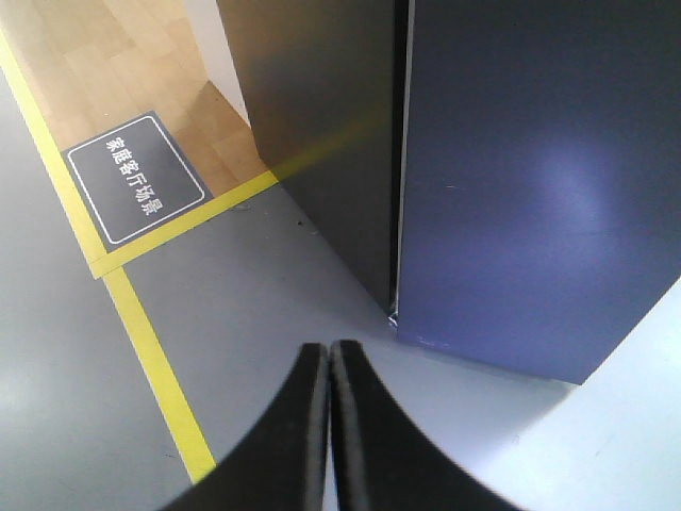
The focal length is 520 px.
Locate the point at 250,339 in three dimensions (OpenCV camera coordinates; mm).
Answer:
(-167, 215, 1106)

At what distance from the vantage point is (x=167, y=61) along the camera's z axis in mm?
1561

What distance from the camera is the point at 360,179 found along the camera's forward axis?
0.810 metres

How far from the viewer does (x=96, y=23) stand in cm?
167.9

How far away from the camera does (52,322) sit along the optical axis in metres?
1.159

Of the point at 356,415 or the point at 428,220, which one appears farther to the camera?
the point at 428,220

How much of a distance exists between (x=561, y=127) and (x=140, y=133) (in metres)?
1.188

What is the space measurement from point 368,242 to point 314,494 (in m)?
0.876

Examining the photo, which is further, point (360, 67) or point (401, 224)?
point (401, 224)

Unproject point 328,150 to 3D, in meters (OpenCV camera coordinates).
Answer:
(-0.002, -0.147, 0.874)

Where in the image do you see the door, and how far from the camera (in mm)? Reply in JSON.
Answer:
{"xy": [532, 181], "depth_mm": 592}

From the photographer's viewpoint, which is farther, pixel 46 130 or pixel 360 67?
pixel 46 130

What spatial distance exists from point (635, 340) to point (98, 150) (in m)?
1.366

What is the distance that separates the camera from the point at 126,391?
1.069 metres

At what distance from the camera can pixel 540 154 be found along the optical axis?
0.557m

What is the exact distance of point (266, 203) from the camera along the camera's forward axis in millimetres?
1270

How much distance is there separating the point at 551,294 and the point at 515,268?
7.8cm

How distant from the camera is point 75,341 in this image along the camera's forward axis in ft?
3.716
